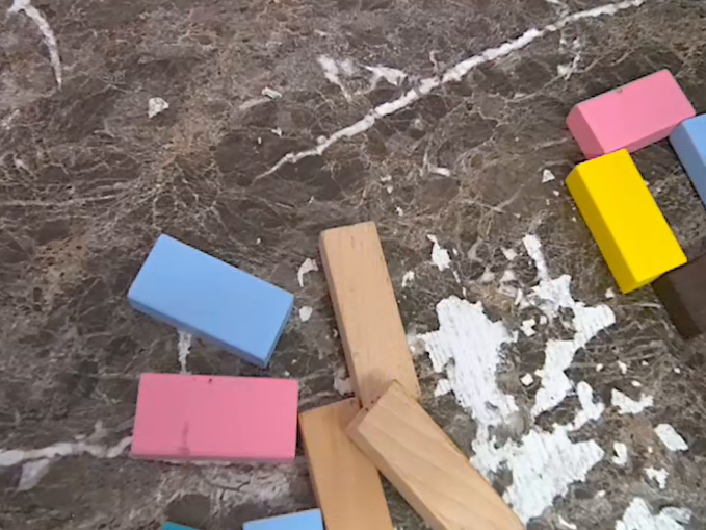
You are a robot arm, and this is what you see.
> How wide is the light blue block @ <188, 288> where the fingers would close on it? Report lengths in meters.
0.030 m.
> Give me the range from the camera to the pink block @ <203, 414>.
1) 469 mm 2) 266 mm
2) 266 mm
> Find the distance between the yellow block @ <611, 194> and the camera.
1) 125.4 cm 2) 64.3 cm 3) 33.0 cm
3) 33.0 cm
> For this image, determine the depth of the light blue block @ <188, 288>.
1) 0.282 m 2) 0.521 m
1) 0.282 m
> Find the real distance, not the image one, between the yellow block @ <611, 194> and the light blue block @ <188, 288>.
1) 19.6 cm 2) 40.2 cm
1) 19.6 cm
